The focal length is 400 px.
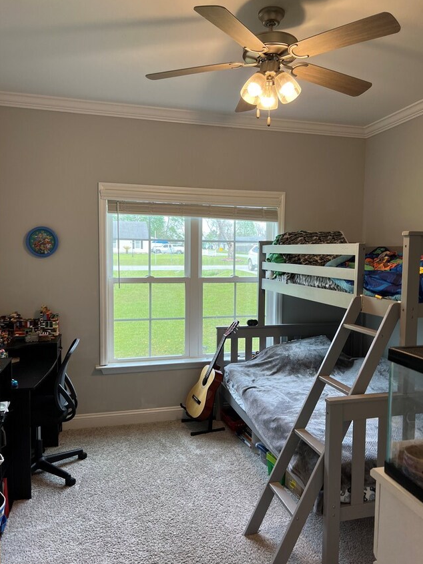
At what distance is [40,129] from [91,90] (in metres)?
0.53

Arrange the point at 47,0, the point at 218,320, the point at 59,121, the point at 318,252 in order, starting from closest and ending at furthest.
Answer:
the point at 47,0, the point at 318,252, the point at 59,121, the point at 218,320

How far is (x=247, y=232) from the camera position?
12.0ft

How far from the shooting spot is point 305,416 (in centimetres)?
202

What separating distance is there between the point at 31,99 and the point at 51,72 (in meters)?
0.52

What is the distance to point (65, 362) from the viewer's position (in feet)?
8.16

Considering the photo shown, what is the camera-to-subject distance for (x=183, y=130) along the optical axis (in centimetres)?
335

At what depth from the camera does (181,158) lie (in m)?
3.36

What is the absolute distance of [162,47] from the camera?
7.24 ft

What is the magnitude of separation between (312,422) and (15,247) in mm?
2459

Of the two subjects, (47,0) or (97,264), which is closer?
(47,0)

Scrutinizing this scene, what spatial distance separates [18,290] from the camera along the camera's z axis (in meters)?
3.08

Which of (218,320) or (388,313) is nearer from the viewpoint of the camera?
(388,313)

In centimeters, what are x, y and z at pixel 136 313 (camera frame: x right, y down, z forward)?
(-65, 27, 344)

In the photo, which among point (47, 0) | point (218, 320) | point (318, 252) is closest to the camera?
point (47, 0)

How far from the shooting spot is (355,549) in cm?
196

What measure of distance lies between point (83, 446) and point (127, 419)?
1.48 ft

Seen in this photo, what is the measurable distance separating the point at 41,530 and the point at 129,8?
2.65m

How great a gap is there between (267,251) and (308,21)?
5.91 feet

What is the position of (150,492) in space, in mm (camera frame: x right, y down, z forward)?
(-373, 1287, 2436)

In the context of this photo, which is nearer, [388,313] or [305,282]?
[388,313]

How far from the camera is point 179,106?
10.4ft

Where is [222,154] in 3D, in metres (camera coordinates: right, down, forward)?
(0.10, -1.10, 3.45)
